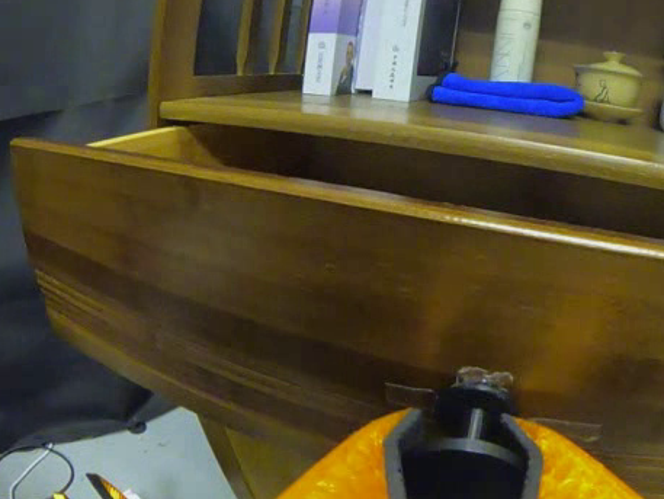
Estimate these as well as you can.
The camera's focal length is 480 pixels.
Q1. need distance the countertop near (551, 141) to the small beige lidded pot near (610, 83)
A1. 0.244 m

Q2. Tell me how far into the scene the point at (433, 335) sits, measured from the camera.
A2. 0.138 m

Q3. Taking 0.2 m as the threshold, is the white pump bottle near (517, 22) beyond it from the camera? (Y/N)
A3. Y

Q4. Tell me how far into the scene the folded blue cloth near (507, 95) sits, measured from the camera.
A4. 0.367 m

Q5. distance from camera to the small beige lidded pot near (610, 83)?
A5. 0.373 m

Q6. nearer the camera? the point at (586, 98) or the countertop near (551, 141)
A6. the countertop near (551, 141)

